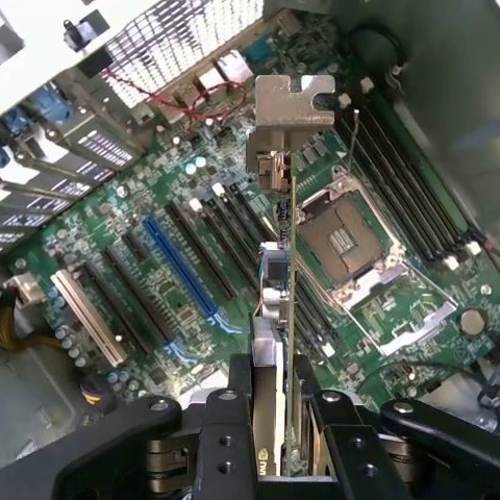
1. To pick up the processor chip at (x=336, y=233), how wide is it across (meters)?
About 0.049 meters across.
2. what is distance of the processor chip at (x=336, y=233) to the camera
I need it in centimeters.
I'd say 32.2 centimeters.
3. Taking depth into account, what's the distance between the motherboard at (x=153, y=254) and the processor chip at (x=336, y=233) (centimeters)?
Close to 14.6 centimeters.
